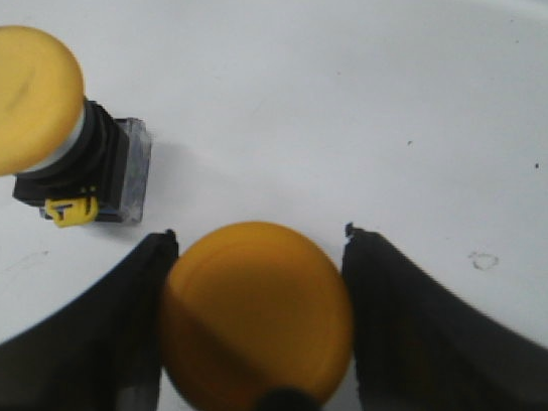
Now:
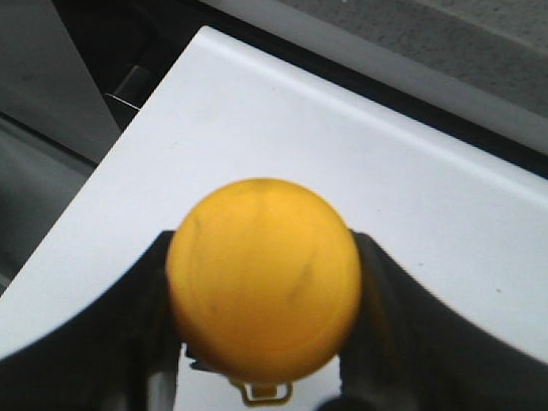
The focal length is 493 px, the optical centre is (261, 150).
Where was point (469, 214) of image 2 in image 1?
[473, 57]
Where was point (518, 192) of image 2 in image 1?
[544, 18]
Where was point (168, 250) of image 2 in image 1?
on the gripper
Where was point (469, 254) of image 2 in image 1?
[477, 115]
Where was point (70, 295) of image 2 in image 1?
out of view
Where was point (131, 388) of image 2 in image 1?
on the gripper
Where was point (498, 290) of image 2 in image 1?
[525, 162]
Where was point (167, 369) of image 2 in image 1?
on the gripper
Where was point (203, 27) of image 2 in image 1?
out of view
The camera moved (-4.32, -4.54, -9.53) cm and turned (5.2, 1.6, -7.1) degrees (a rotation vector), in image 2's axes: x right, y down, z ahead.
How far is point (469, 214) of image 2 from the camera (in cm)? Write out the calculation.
Same point in image 1: (473, 57)
Lens distortion: small
With the camera's turn undone = (473, 57) rotated by (-5.2, -1.6, 7.1) degrees = (462, 129)
Parallax in y = 129 - 214 = -85 px
Pixels from centre = 129 - 150 = -21 px
Depth = (focal length * move down - pixels from centre * move ahead) / parallax = (493 * (-4.54) - (-21) * (-9.53)) / (-85) = (-2238.22 - 200.13) / (-85) = -2438.35 / (-85) = 28.7 cm
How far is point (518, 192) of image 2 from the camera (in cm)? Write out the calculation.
Same point in image 1: (544, 18)
Lens distortion: small
With the camera's turn undone = (544, 18) rotated by (-5.2, -1.6, 7.1) degrees = (532, 100)
Parallax in y = 100 - 192 = -92 px
Pixels from centre = 100 - 150 = -50 px
Depth = (focal length * move down - pixels from centre * move ahead) / parallax = (493 * (-4.54) - (-50) * (-9.53)) / (-92) = (-2238.22 - 476.5) / (-92) = -2714.72 / (-92) = 29.5 cm
